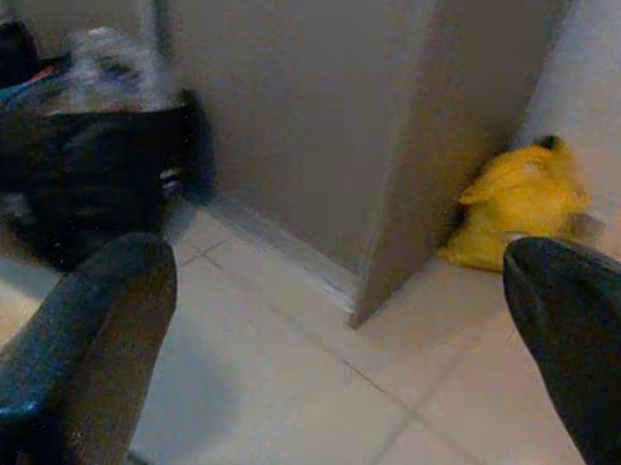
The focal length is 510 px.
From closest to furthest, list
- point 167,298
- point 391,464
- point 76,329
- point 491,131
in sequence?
point 76,329 → point 167,298 → point 391,464 → point 491,131

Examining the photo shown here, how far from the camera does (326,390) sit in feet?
2.77

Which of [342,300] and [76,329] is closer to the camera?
[76,329]

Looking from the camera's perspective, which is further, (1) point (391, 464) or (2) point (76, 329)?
(1) point (391, 464)

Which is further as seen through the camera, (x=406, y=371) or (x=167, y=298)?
(x=406, y=371)

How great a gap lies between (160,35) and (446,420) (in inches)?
34.63

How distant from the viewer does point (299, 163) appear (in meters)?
0.90

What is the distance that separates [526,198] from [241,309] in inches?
22.18

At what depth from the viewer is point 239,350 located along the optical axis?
89.5 centimetres

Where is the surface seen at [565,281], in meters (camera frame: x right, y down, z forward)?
(0.041, 0.008, 0.083)

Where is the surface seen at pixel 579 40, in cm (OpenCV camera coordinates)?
(48.9, -35.0, 92.0)

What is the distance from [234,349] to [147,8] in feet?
2.18

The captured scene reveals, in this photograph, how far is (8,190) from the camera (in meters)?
0.96

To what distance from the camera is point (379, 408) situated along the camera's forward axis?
827 mm

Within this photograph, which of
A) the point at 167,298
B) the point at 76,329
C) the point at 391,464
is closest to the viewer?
the point at 76,329

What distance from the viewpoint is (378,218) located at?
788mm

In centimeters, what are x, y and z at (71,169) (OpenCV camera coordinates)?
(-43.4, -11.5, 91.2)

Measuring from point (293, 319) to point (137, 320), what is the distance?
2.875ft

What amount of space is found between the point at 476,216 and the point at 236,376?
21.43 inches

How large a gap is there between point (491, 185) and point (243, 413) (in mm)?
600

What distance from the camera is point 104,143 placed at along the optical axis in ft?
2.99

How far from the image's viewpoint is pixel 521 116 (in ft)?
3.30

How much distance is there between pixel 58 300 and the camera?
0.233ft
